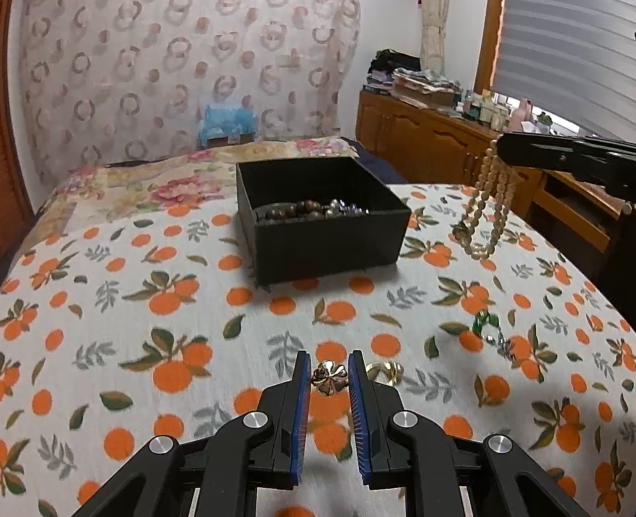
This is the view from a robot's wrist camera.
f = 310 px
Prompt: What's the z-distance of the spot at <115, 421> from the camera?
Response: ~13.7 centimetres

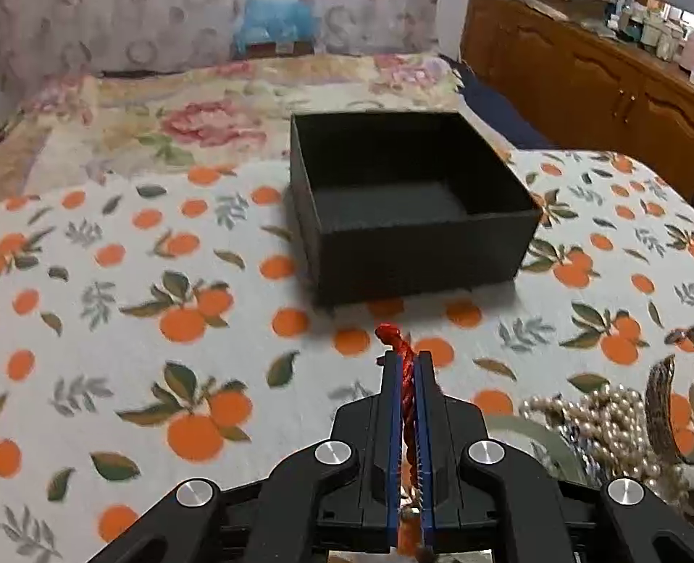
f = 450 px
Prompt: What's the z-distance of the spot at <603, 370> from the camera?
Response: ~22.4 centimetres

